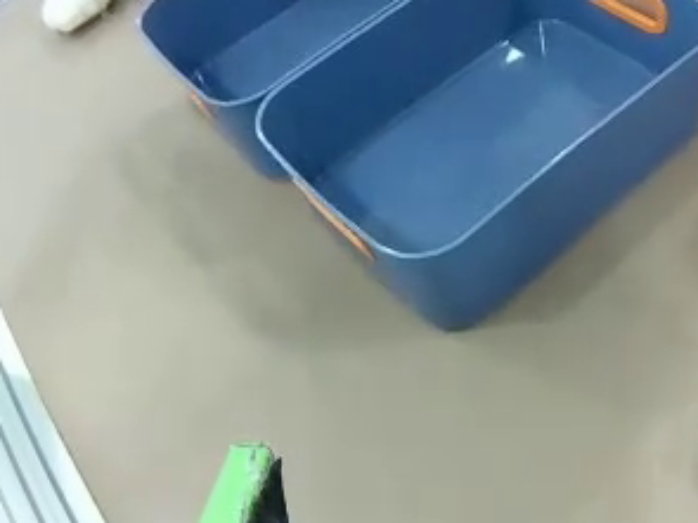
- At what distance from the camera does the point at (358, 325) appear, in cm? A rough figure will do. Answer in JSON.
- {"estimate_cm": 57}
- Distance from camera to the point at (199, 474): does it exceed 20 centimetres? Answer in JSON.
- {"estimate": true}
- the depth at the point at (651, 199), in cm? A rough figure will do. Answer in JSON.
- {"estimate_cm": 55}
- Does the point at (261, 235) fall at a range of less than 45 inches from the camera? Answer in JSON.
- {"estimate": true}
